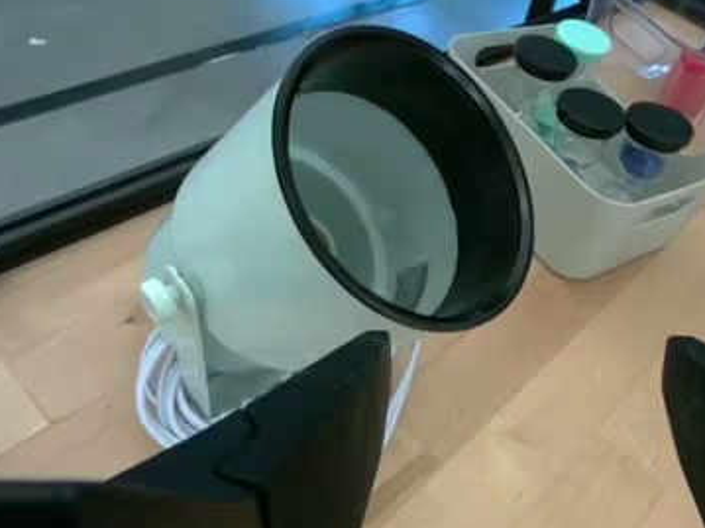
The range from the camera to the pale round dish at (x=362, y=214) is 12.1 in.
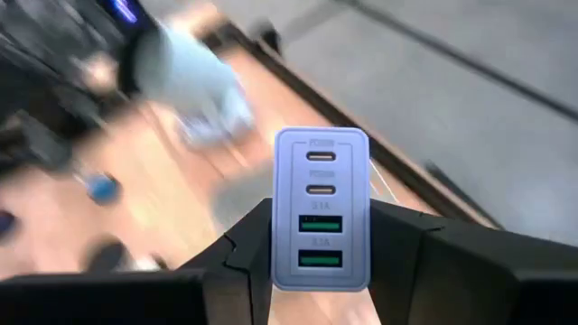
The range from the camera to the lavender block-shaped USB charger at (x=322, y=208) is 3.2 in.
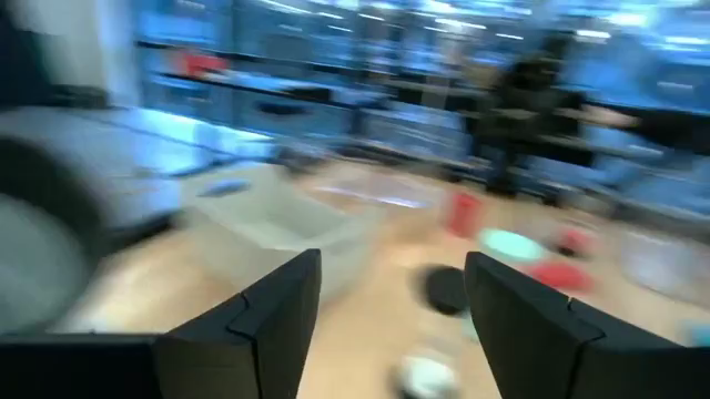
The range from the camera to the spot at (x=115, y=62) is 162.0 in.
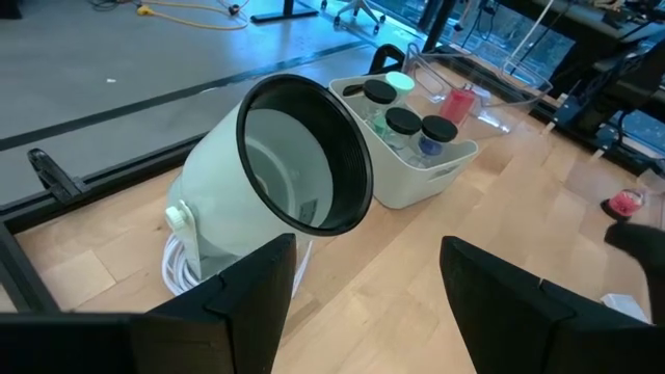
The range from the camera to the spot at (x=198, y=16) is 99.1 in.
